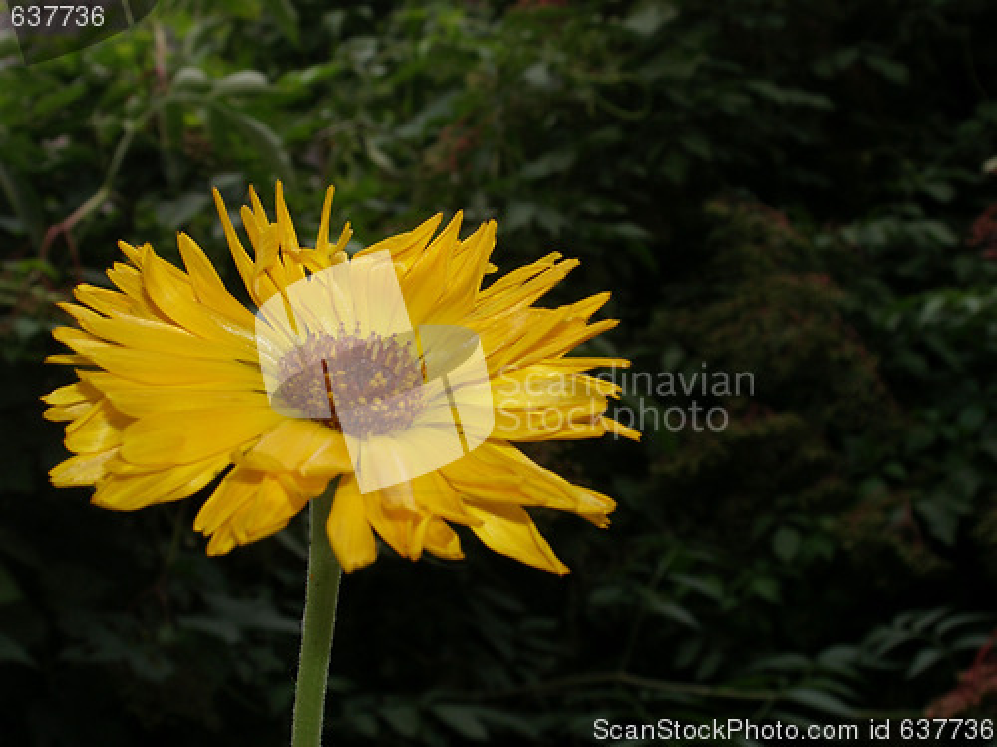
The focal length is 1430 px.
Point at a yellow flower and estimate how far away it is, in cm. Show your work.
Pixel: (280, 457)
Endpoints: (52, 361), (635, 433)
Size in pixels = sqrt((635 - 52)**2 + (433 - 361)**2) = 587 px
Physical size ~ 6.8 cm
Distance from the camera = focal length * physical size / size in pixels = 1430 * 6.8 / 587 = 16.6 cm
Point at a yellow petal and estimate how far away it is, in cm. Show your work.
Pixel: (194, 435)
Endpoints: (122, 447), (282, 419)
Size in pixels = sqrt((282 - 122)**2 + (447 - 419)**2) = 162 px
Physical size ~ 1.8 cm
Distance from the camera = focal length * physical size / size in pixels = 1430 * 1.8 / 162 = 15.9 cm
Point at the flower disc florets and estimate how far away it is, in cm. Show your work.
Pixel: (353, 381)
Endpoints: (282, 373), (421, 389)
Size in pixels = sqrt((421 - 282)**2 + (389 - 373)**2) = 140 px
Physical size ~ 1.8 cm
Distance from the camera = focal length * physical size / size in pixels = 1430 * 1.8 / 140 = 18.4 cm
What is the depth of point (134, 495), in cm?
15.6
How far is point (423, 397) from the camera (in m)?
0.186
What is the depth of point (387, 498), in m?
0.155
